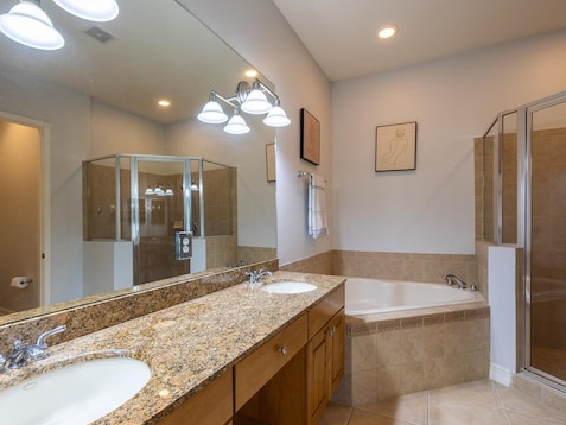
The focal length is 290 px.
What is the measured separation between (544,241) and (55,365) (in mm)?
3027

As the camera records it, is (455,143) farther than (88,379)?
Yes

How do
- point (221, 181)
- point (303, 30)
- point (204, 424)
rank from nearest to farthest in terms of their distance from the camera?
point (204, 424), point (221, 181), point (303, 30)

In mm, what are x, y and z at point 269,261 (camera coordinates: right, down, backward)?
(-101, 342, -2031)

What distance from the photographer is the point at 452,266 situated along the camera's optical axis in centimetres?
288

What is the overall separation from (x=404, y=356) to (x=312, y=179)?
4.84ft

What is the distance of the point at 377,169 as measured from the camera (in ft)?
10.3

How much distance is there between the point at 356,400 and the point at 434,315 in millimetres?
787

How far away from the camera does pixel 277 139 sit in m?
2.15

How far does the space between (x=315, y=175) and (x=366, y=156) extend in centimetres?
82

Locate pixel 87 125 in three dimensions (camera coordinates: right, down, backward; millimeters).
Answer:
(-701, -310, -1004)

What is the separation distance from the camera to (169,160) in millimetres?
1345

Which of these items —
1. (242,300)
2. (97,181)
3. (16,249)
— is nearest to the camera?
(16,249)

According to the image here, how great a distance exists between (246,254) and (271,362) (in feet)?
2.99

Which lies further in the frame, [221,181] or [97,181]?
[221,181]

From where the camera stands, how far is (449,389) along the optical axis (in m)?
2.11

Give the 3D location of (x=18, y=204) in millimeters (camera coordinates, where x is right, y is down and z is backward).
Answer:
(-791, -23, -825)

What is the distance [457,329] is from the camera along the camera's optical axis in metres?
2.19

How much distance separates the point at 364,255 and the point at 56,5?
300cm

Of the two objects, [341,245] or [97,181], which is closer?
[97,181]

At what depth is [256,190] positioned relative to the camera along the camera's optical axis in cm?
196

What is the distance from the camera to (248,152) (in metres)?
1.89

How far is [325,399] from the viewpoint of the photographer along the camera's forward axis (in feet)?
5.10
